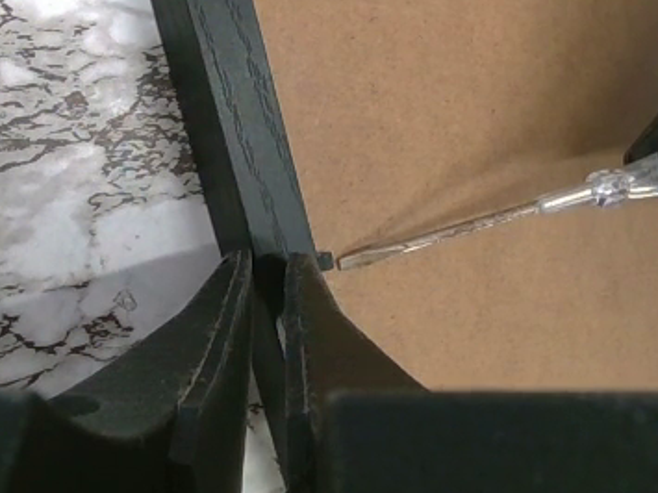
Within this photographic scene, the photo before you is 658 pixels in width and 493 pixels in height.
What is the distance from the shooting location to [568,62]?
212mm

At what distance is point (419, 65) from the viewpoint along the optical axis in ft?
0.58

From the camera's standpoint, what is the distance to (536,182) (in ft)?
0.68

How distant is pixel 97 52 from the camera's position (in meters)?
0.14

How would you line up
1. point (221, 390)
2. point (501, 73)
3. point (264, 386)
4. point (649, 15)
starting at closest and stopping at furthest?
point (221, 390), point (264, 386), point (501, 73), point (649, 15)

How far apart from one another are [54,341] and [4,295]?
0.01 meters

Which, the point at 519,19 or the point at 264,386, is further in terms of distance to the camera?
the point at 519,19

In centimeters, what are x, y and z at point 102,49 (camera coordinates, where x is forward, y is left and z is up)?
(13.9, 4.5, 3.9)

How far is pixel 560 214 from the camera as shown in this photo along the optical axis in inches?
8.50

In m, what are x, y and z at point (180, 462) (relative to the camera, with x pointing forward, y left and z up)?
(0.074, 0.015, -0.021)

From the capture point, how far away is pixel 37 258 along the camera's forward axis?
0.14 meters

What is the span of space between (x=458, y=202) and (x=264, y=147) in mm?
63

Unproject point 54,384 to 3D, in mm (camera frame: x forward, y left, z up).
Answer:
(140, 53, -26)

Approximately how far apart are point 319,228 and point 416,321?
0.04 m

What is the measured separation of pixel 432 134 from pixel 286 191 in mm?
49

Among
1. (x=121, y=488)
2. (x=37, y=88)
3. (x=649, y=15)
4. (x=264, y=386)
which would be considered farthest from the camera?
(x=649, y=15)

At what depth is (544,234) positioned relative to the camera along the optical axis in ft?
0.69

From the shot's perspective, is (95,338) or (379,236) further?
(379,236)

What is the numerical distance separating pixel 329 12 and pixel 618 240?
129mm

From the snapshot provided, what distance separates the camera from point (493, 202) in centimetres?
19.7

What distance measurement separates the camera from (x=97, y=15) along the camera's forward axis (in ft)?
0.45

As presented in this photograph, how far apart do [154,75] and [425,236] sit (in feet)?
0.25

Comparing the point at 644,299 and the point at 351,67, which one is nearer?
the point at 351,67
